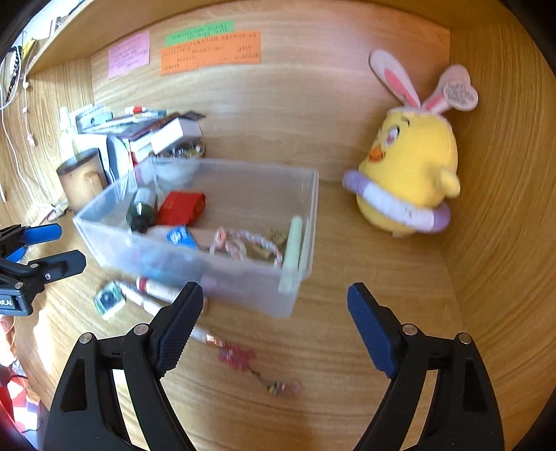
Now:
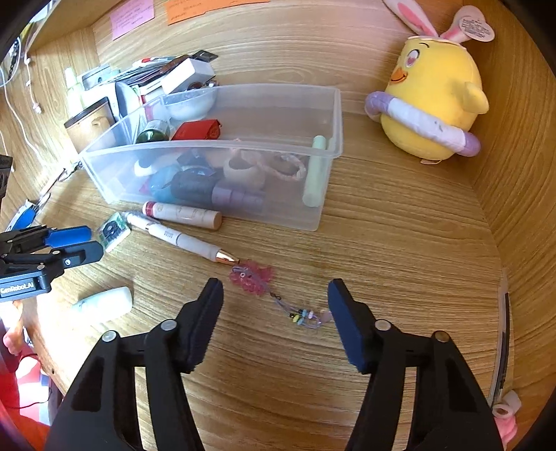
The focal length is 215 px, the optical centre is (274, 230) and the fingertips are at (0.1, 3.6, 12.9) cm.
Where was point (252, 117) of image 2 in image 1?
[236, 192]
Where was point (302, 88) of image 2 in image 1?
[284, 169]
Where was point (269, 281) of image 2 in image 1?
[250, 360]
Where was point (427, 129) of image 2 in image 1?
[397, 216]
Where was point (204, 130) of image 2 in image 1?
[190, 204]
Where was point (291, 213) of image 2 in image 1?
[269, 301]
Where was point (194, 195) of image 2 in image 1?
[184, 278]
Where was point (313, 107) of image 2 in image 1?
[293, 188]
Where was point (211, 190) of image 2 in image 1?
[199, 277]
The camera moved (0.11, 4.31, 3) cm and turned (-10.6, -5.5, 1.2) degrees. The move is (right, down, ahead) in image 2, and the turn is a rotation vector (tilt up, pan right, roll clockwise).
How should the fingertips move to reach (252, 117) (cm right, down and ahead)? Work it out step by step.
Match in image 1: (236, 192)
Lens distortion: too large to triangulate
Estimated depth ≈ 25.0 cm
Right of the camera ≈ -2.8 cm
Down from the camera ≈ -14.8 cm
From the fingertips = (right, down, depth) - fingertips = (-2.8, -14.8, 25.0) - (0.1, 3.6, 12.9) = (-2.9, -18.4, 12.1) cm
Between the fingers? no
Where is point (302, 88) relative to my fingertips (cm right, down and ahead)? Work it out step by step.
Match in image 1: (284, 169)
Lens distortion: too large to triangulate
Estimated depth ≈ 20.6 cm
Right of the camera ≈ 3.3 cm
Down from the camera ≈ -16.4 cm
From the fingertips = (right, down, depth) - fingertips = (3.3, -16.4, 20.6) - (0.1, 3.6, 12.9) = (3.2, -20.0, 7.7) cm
Between the fingers? no
